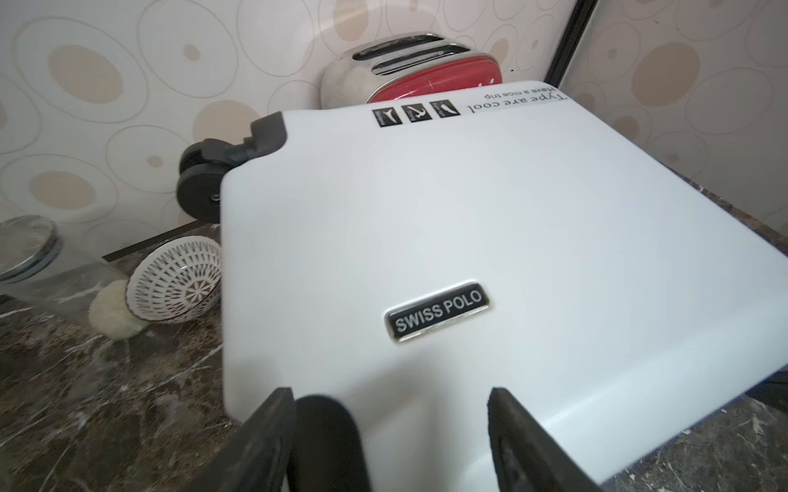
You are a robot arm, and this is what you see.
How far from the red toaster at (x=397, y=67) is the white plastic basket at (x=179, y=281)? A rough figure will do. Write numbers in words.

Three hundred ninety-six millimetres.

